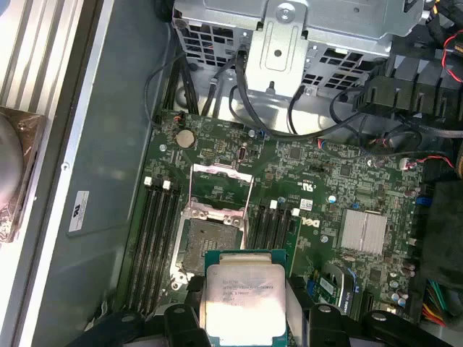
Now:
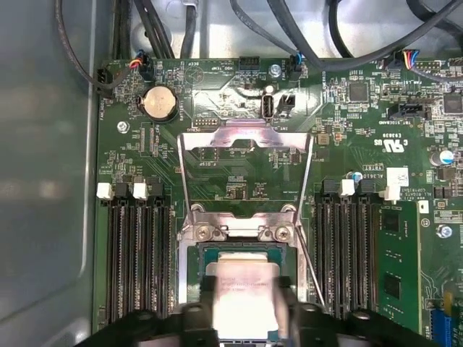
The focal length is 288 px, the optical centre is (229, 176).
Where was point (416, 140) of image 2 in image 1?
[320, 186]
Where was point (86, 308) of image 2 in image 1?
[124, 240]
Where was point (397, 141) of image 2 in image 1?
[310, 185]
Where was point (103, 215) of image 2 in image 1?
[142, 193]
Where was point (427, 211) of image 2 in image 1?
[317, 226]
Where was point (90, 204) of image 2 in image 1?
[137, 186]
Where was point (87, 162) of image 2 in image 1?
[140, 163]
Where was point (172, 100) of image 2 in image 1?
[192, 139]
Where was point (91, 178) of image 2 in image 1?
[140, 172]
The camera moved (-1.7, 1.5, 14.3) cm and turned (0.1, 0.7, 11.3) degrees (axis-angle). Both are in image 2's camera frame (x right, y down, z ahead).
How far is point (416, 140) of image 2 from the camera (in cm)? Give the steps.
Same point in image 1: (320, 186)
Lens distortion: small
Without the rotation = (320, 186) rotated by (-0.1, -0.7, -11.3) degrees = (316, 169)
Disparity in x = 316 − 416 = -100 px
Pixels from centre = 316 − 229 = 87 px
Depth = (focal length × move right − pixels from centre × move ahead) ÷ disparity = (288 × (-1.7) − 87 × 14.3) ÷ (-100) = (-489.6 − 1244.1) ÷ (-100) = -1733.7 ÷ (-100) = 17.3 cm
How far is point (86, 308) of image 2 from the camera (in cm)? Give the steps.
Same point in image 1: (124, 240)
Lens distortion: small
Without the rotation = (124, 240) rotated by (-0.1, -0.7, -11.3) degrees = (135, 261)
Disparity in x = 135 − 86 = 49 px
Pixels from centre = 135 − 229 = -94 px
Depth = (focal length × move right − pixels from centre × move ahead) ÷ disparity = (288 × (-1.7) − (-94) × 14.3) ÷ 49 = (-489.6 − (-1344.2)) ÷ 49 = 854.6 ÷ 49 = 17.4 cm
